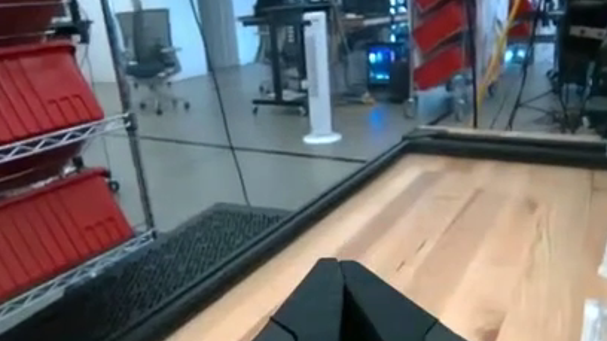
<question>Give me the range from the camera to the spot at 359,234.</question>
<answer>approx. 21.0 inches</answer>
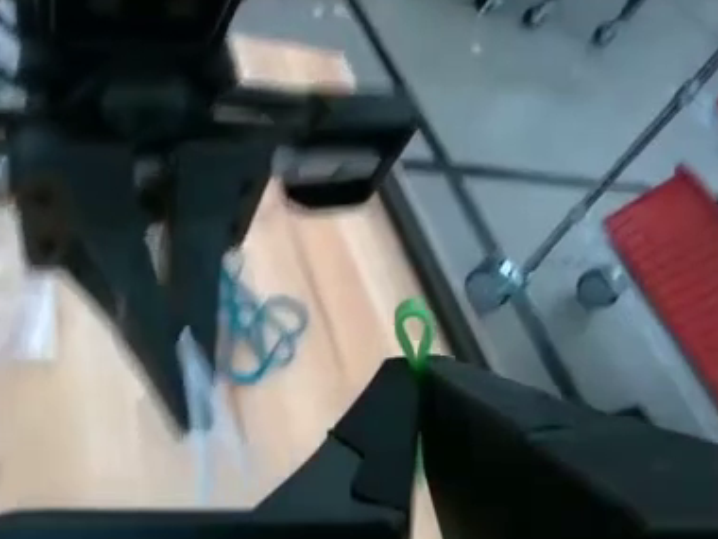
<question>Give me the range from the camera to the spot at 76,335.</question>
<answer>approx. 14.8 inches</answer>
